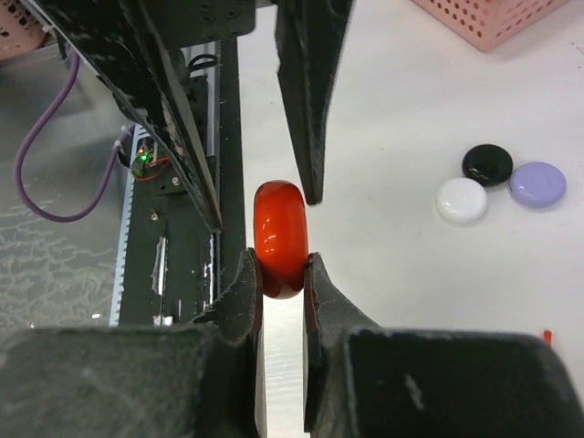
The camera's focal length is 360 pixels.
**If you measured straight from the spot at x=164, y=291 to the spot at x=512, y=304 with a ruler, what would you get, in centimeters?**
36.0

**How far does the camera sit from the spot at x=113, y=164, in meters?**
0.501

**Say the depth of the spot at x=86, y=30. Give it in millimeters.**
87

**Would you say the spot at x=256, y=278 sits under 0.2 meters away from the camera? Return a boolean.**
true

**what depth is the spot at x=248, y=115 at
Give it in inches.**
19.5

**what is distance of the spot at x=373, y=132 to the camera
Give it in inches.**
17.2

